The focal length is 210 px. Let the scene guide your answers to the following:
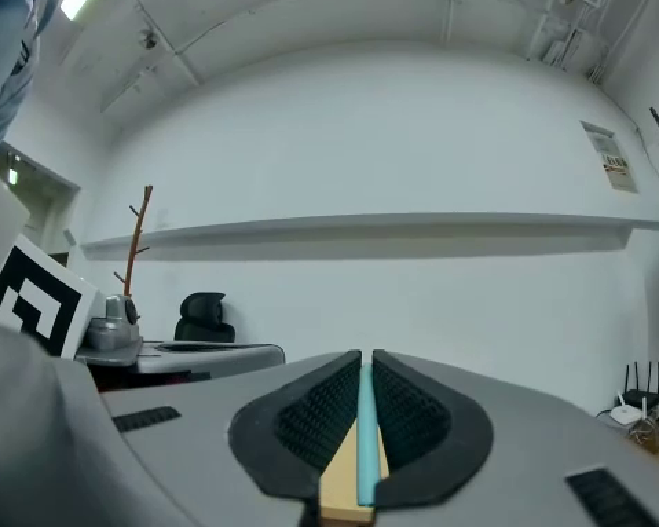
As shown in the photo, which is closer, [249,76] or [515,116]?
[515,116]

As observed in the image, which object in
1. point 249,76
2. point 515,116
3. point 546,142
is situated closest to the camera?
point 546,142

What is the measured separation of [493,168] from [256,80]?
1.785 m

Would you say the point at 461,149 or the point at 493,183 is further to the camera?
the point at 461,149

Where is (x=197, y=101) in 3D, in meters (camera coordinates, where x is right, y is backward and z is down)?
(-1.260, -1.460, -1.416)

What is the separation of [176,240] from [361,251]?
4.062 feet

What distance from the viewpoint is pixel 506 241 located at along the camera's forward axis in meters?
0.788

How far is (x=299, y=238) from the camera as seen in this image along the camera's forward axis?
1057 mm

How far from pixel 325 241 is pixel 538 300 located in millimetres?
1103

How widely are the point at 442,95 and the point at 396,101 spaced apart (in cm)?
28.4

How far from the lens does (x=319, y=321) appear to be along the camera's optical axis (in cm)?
94.8

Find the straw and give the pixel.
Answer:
[370,442]

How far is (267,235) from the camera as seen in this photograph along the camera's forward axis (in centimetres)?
110.8

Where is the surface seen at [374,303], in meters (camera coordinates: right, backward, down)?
(0.198, -0.901, 0.180)

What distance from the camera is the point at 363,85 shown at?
39.77 inches

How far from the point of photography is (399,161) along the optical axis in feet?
2.752

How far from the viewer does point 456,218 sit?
78.6cm

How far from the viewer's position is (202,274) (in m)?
1.172
